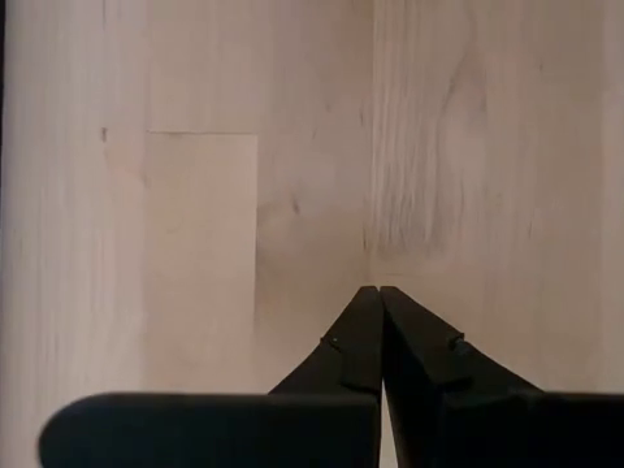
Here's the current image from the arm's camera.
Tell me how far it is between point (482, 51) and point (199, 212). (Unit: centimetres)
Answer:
13.5 cm
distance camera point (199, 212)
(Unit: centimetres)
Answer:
18.0 cm
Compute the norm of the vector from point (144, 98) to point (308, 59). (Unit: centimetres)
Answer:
7.1 cm
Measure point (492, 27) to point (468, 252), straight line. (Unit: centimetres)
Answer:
9.3 cm
